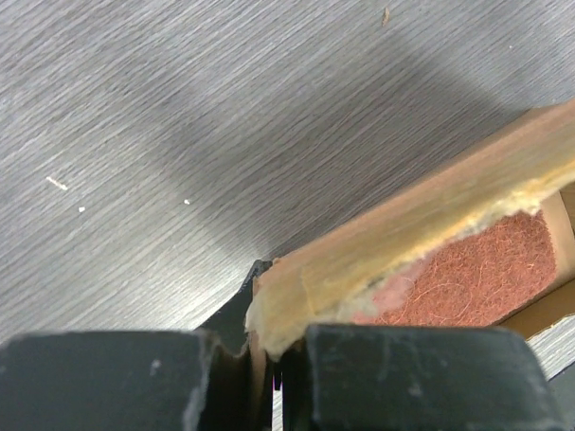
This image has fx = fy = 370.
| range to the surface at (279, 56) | 20.3 cm |
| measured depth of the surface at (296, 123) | 21.3 cm |
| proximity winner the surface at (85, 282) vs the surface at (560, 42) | the surface at (85, 282) |
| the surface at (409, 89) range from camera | 22.3 cm |
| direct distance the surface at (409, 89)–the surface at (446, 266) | 10.7 cm |
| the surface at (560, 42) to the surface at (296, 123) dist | 18.0 cm |
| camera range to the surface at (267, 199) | 21.8 cm |
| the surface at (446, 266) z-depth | 21.8 cm |
